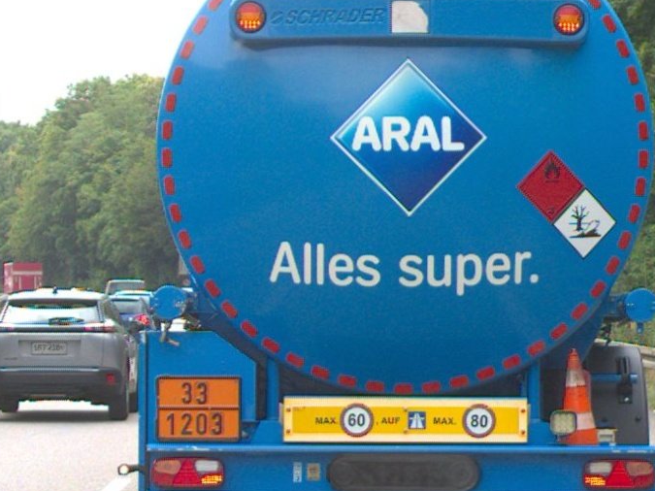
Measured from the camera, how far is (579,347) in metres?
15.2

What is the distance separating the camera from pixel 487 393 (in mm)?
15081

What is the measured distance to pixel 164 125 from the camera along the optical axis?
1515cm

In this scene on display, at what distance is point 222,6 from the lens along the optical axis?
49.6ft

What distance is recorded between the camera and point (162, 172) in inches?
594

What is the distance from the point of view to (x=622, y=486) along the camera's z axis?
14.7 m

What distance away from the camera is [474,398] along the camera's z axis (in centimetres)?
1516
